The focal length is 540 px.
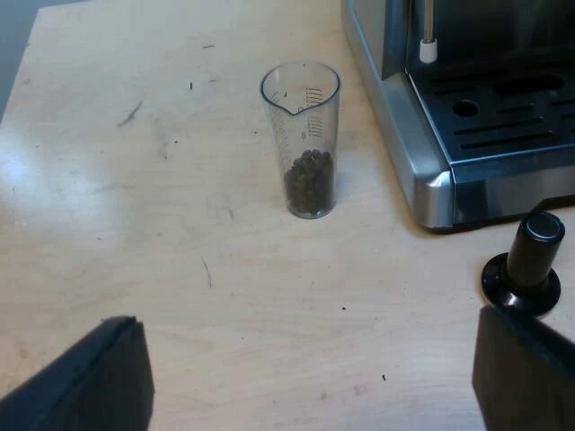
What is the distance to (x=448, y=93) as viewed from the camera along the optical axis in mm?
421

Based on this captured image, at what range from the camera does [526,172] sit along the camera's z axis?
372 mm

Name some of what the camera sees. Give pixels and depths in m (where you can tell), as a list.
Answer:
- steam wand [429,49]: 0.399 m
- espresso machine [431,180]: 0.371 m
- tamper [530,260]: 0.327 m
- measuring glass [303,135]
- pale wooden table [135,180]: 0.469 m

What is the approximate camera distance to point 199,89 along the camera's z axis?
0.54 meters

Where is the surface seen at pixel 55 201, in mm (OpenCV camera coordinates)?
(-200, -23, 459)

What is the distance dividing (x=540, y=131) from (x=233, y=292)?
9.67 inches

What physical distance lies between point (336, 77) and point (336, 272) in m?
0.14

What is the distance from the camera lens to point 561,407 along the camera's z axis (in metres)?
0.09

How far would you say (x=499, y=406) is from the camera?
107 millimetres

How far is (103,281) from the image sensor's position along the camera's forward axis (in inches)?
15.90

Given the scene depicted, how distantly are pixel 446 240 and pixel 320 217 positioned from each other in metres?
0.10

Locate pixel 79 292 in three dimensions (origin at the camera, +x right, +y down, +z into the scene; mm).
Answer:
(-157, 46, 400)

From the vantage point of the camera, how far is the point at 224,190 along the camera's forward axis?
0.45 meters

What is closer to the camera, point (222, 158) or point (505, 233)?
point (505, 233)

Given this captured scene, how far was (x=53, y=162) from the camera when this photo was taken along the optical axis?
49.0cm

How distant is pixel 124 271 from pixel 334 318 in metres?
0.16

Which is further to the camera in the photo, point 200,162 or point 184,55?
point 184,55
